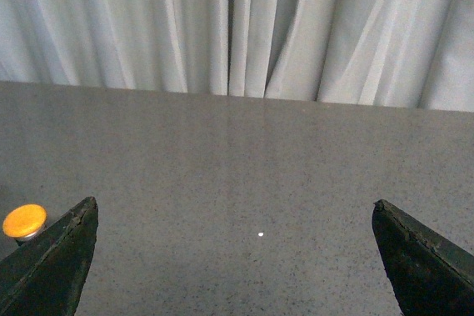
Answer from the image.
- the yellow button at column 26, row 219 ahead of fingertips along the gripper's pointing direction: 154 millimeters.
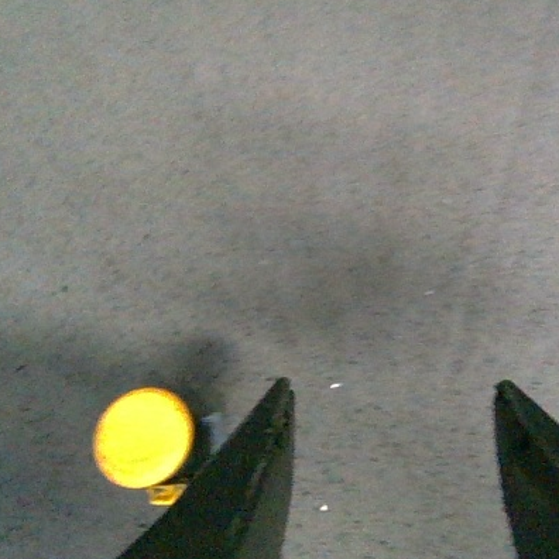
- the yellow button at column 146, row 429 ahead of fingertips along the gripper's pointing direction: 81 millimeters.
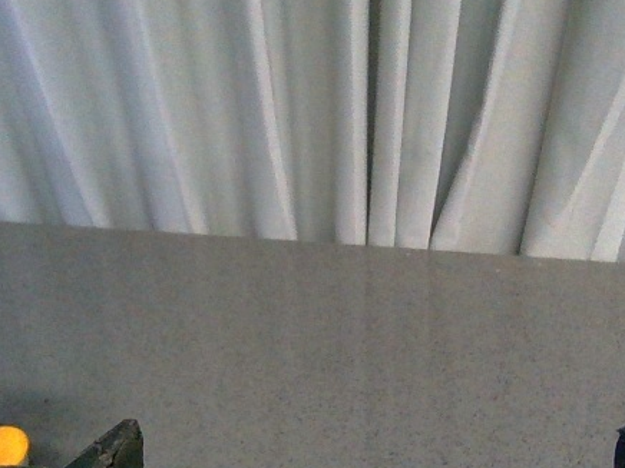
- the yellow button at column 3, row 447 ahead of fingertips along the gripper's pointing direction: 161 millimeters.
